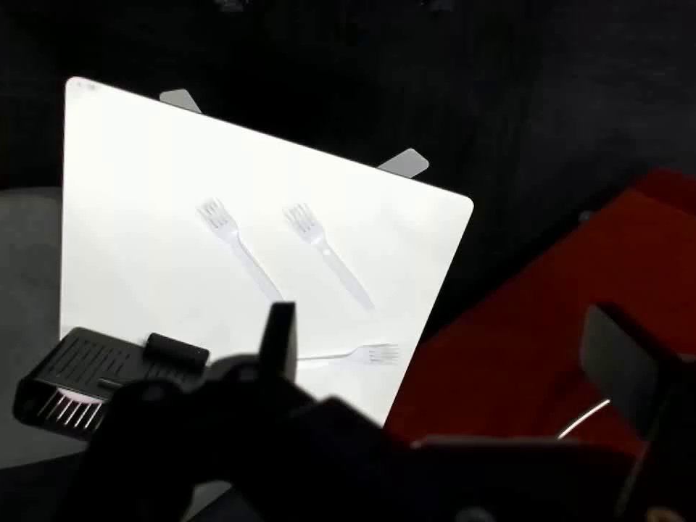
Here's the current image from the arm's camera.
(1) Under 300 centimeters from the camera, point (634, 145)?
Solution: Yes.
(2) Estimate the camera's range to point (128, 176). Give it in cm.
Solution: ~57.1 centimeters.
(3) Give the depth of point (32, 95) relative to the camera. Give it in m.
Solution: ~1.149 meters.
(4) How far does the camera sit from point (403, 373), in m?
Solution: ~0.674 meters.
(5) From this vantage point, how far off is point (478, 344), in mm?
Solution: ~1104 millimeters.
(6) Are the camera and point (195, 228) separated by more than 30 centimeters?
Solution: Yes.
